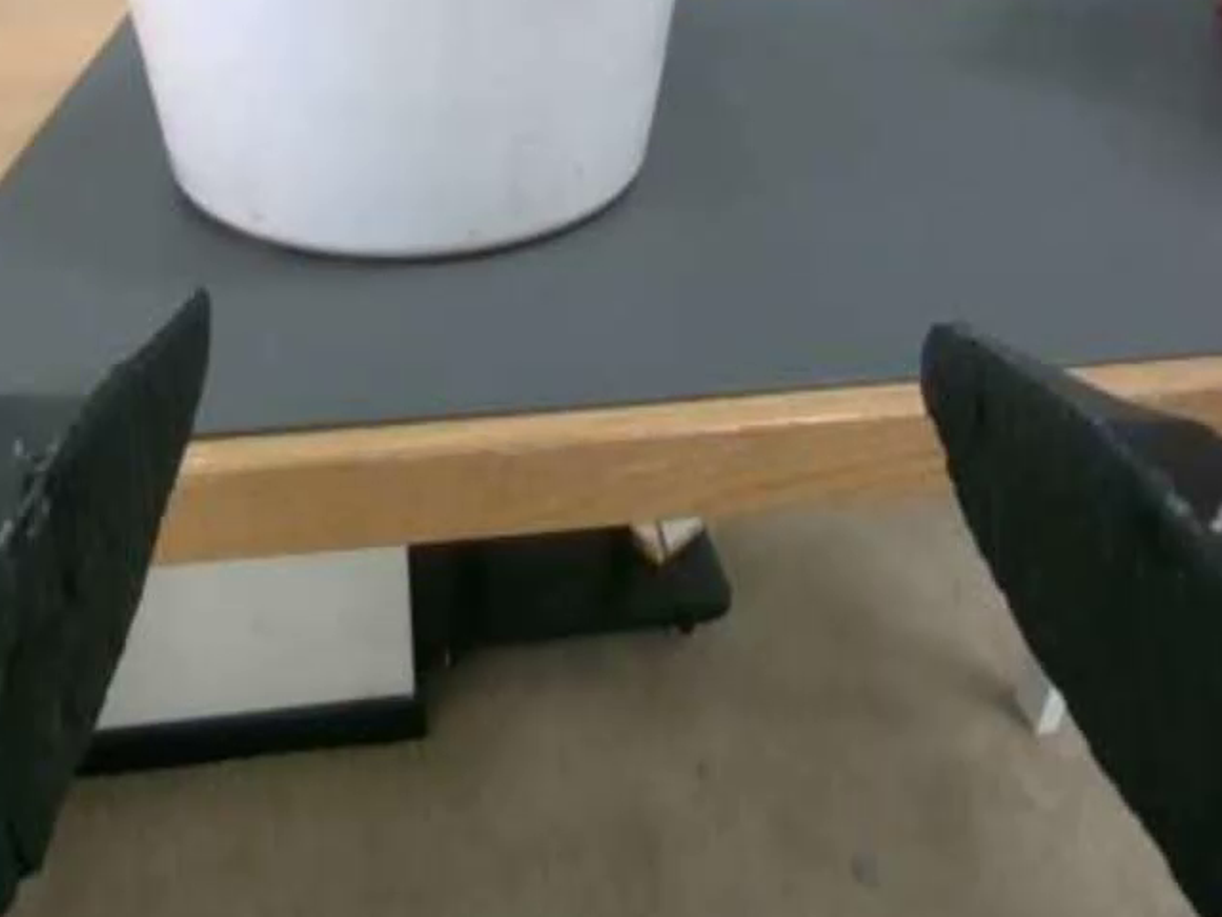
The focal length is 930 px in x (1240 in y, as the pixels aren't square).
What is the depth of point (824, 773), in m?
1.15
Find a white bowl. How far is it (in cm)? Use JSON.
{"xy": [407, 25], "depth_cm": 28.5}
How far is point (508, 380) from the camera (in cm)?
28.2
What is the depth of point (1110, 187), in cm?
38.6
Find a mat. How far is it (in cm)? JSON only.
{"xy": [912, 157], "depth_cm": 40.9}
